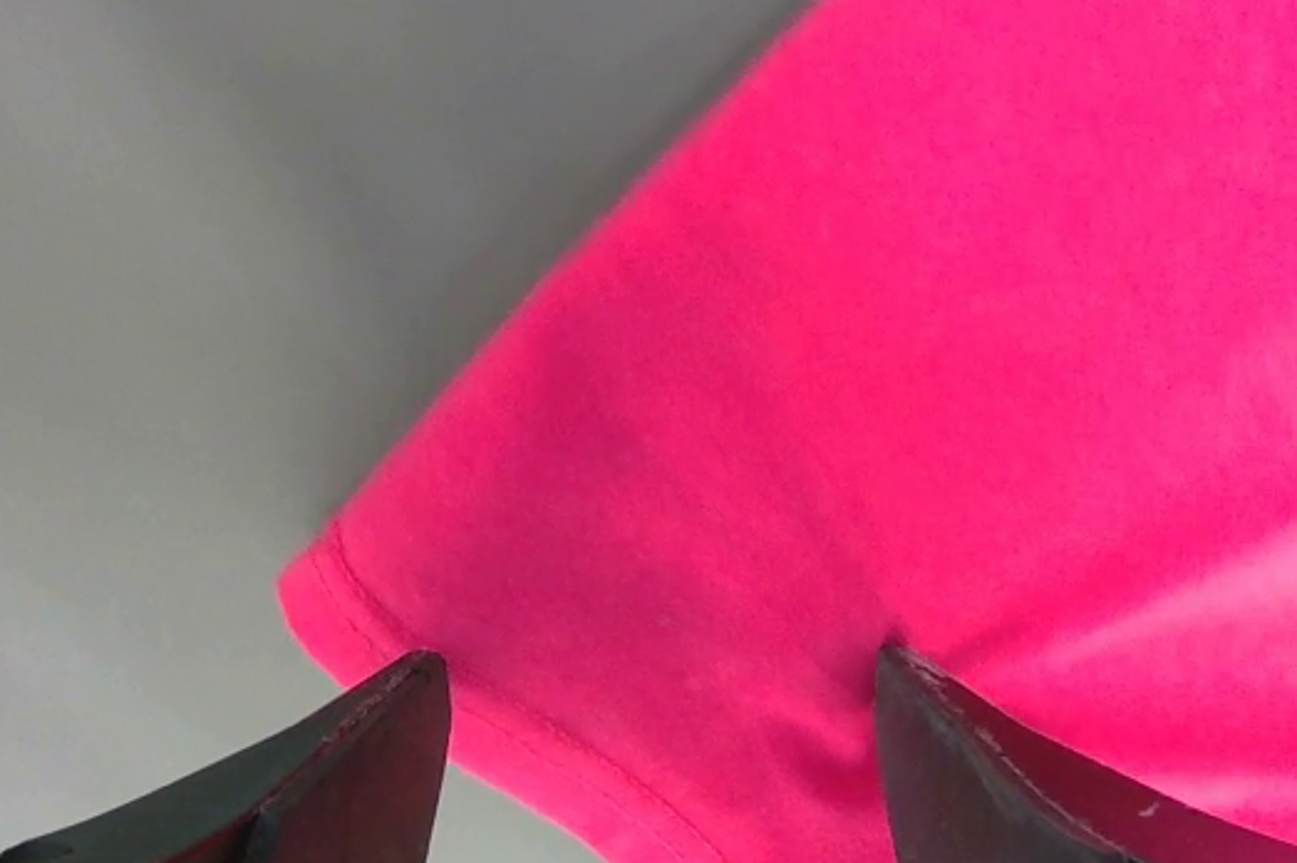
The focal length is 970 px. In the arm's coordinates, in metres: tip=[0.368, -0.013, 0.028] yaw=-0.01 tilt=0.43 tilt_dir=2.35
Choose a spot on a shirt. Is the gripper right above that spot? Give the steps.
Shirt: pixel (960, 400)
Spot straight below the gripper: (671, 645)
Error right in the image ≈ 0.039 m
Error up in the image ≈ 0.045 m
Image right, in the arm's axes = (cos(yaw), sin(yaw)) = (cos(-0.01), sin(-0.01)) = (1.000, -0.010)
Image up, in the arm's axes = (-sin(yaw), cos(yaw)) = (0.010, 1.000)
Move = error right × image right + error up × image up = 0.039 × (1.000, -0.010) + 0.045 × (0.010, 1.000) = (0.039, 0.045) m
Goal = tip + move = (0.368, -0.013) + (0.039, 0.045) = (0.407, 0.032) m
Distance to move = √(0.039² + 0.045²) = 0.060 m
Lined up (within 0.02 m)? 0.060 ≥ 0.02, so no
